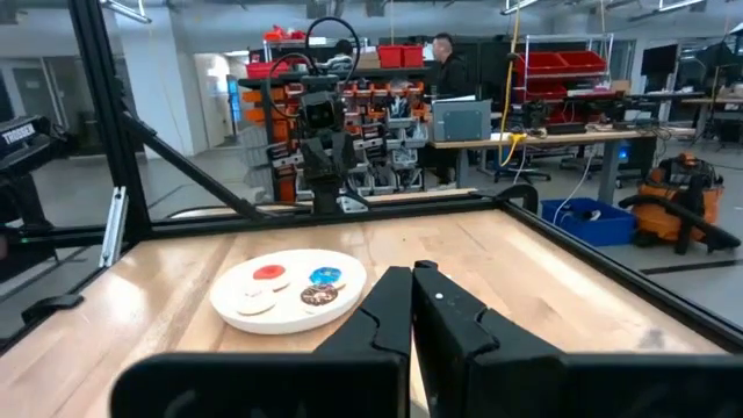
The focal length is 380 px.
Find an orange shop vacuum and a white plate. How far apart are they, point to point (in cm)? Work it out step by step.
Orange shop vacuum: pixel (675, 203), depth ≈ 225.6 cm
White plate: pixel (287, 318), depth ≈ 41.4 cm
Gap across the image ≈ 193.0 cm
Depth gap = 225.6 - 41.4 = 184.2 cm
Straight-line distance = √(gap across the image² + depth gap²) = √(193.0² + 184.2²) = 266.8 cm
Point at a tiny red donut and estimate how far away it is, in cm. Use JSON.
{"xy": [269, 272], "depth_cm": 50.6}
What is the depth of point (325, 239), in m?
0.678
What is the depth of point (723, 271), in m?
2.060
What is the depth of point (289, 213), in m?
0.790
